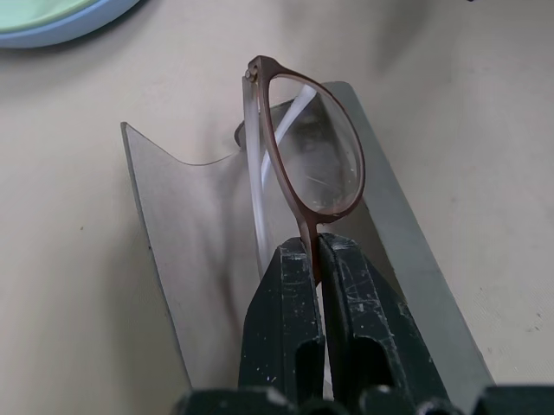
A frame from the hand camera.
Q1. Is the separation between the spot at pixel (125, 242) and the camera under 4 inches? (Y/N)
A1. N

Q2. whats closer to the camera the spot at pixel (486, 290) or the spot at pixel (209, 85)
A2. the spot at pixel (486, 290)

Q3. How far away from the viewer does the spot at pixel (452, 68) sit?
A3. 7 inches

Q4. Distance between the spot at pixel (452, 68) and the spot at pixel (125, 242) please
A4. 8 inches

Q5. What's the distance to the spot at pixel (82, 117) from the camera position?
A5. 8 inches

Q6. Now find how far the spot at pixel (125, 211) is from the spot at pixel (535, 67).
A6. 9 inches

Q7. Is the spot at pixel (535, 67) more than 12 inches from where the picture was taken? (Y/N)
A7. N

Q8. Say the depth of the spot at pixel (125, 211).
A8. 7 inches

